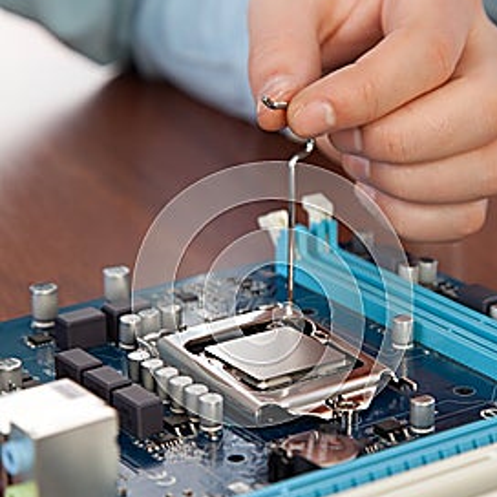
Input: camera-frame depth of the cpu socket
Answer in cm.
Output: 56.7 centimetres
